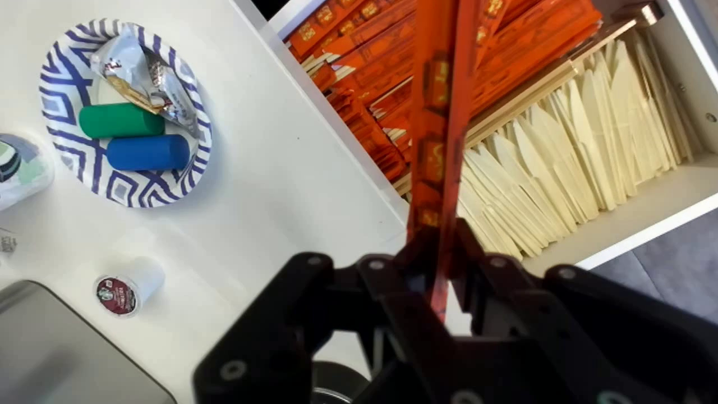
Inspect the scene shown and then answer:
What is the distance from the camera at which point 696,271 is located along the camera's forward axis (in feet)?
4.006

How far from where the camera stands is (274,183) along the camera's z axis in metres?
0.367

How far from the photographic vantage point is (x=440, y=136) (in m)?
0.137

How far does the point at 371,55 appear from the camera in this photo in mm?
414

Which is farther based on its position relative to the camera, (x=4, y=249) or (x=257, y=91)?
(x=4, y=249)

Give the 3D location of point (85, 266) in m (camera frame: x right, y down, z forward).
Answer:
(-0.294, 0.067, 0.440)

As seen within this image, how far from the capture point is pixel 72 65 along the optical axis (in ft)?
1.080

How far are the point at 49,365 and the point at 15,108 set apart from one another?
10.02 inches

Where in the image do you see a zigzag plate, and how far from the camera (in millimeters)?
[59, 109], 342 millimeters

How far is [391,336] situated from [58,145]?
1.222ft

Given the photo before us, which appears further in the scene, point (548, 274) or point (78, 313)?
point (78, 313)

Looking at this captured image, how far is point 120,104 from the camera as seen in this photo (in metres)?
0.341

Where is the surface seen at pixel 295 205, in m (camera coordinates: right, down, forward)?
(-0.059, 0.001, 0.371)

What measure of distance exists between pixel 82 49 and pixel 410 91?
0.291 metres

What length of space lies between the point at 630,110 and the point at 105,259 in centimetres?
55.5

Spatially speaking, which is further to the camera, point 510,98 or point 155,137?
point 510,98

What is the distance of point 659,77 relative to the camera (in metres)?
0.394

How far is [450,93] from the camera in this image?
13.0 cm
